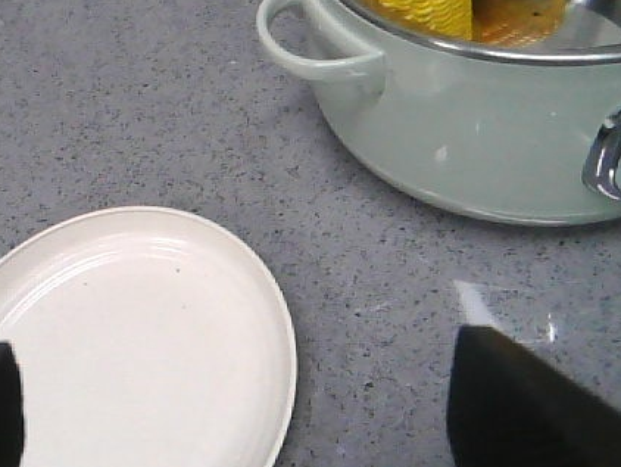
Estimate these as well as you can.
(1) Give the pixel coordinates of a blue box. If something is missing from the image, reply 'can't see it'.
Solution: can't see it
